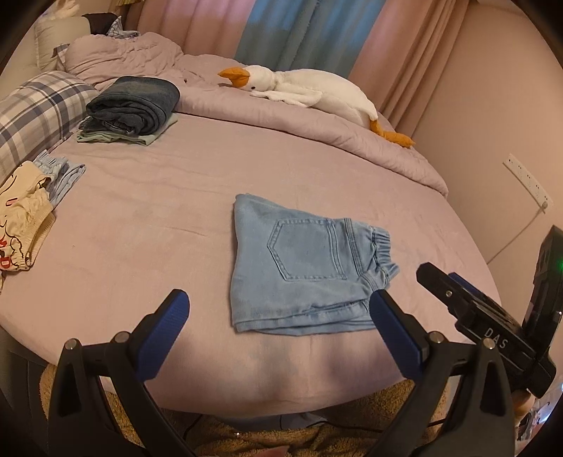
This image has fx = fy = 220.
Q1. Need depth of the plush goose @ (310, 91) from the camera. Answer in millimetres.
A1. About 706 mm.

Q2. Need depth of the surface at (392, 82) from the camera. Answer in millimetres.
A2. About 1120 mm.

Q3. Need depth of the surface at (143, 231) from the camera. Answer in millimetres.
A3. About 254 mm.

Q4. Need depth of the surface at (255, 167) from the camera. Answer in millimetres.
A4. About 448 mm.

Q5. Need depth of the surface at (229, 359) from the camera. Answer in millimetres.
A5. About 188 mm.

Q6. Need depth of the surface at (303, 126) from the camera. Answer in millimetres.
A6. About 628 mm.

